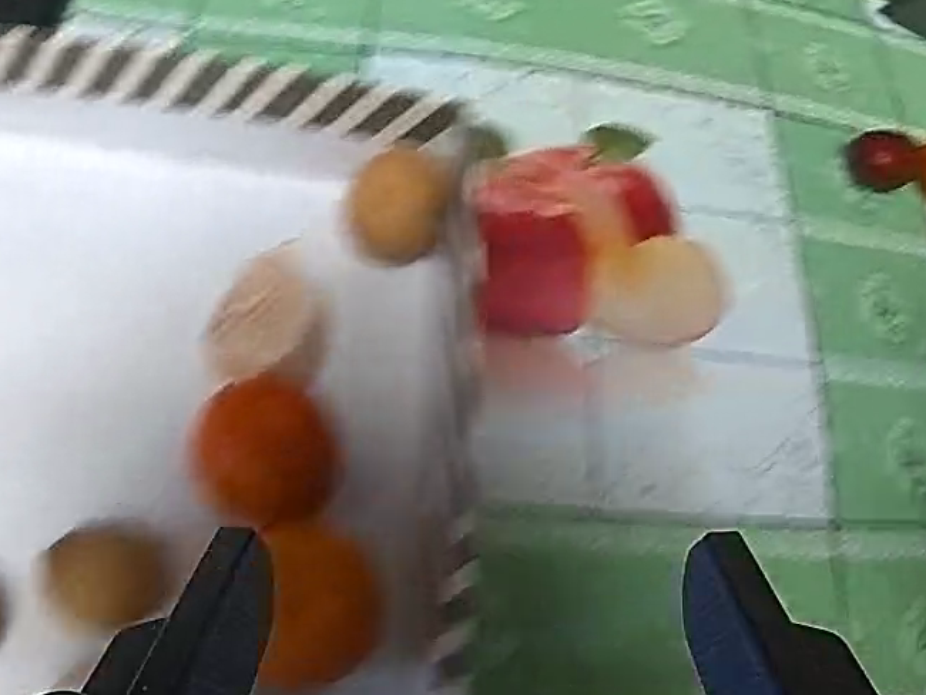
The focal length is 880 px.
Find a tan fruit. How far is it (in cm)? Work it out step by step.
Position in the image: (395, 204)
Edges: (381, 262), (410, 147)
Size in the image = √((410 - 381)² + (262 - 147)²) = 119 px
True size ≈ 3.0 cm
Depth = focal length · true size / size in the image = 880 · 3.0 / 119 = 22.2 cm
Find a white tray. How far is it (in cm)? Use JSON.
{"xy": [23, 217], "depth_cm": 20.7}
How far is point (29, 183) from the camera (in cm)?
21.2
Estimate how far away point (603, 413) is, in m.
0.223
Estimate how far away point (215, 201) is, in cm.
22.3
